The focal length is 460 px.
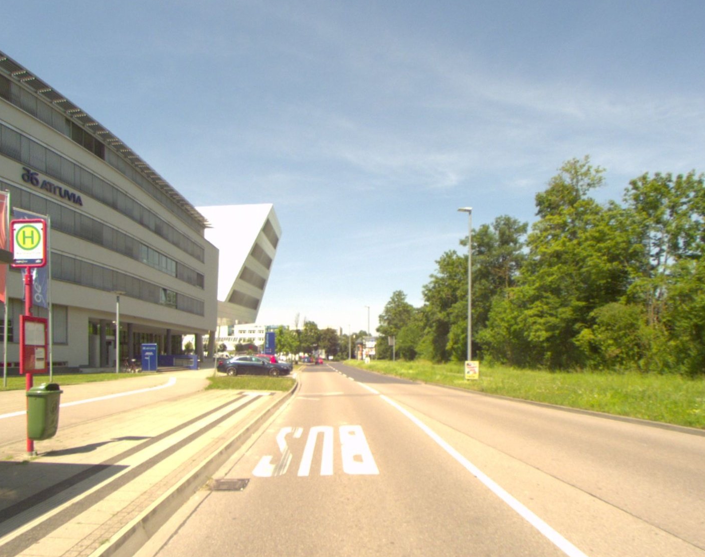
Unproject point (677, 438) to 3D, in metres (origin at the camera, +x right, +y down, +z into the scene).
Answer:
(6.66, 3.30, 9.41)

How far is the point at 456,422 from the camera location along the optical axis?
11.0 metres

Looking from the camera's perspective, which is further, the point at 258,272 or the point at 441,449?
the point at 258,272

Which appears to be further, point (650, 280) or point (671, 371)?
point (650, 280)

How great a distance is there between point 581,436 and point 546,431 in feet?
2.30

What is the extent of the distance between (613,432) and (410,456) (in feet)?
18.8

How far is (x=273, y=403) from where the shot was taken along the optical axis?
13639mm

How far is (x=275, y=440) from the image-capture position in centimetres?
858

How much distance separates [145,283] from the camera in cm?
4015

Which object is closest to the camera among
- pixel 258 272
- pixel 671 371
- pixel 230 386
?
pixel 230 386

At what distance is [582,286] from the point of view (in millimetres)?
34196

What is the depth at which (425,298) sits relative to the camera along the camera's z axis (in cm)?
6832

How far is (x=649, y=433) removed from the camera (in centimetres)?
1006

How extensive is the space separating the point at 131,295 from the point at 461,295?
42.8 meters

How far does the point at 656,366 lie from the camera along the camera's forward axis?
28722mm

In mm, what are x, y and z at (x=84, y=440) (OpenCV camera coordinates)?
(-4606, 2727, 7197)

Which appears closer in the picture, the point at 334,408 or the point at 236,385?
the point at 334,408

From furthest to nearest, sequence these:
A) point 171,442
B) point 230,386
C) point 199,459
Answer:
point 230,386 > point 171,442 > point 199,459

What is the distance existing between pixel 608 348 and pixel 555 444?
24.4 metres

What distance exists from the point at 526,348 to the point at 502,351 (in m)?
4.54

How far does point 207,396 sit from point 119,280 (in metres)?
25.1

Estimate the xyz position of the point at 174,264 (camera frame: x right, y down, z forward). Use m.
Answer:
(-18.50, -1.31, 47.31)

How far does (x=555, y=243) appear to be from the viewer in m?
37.4
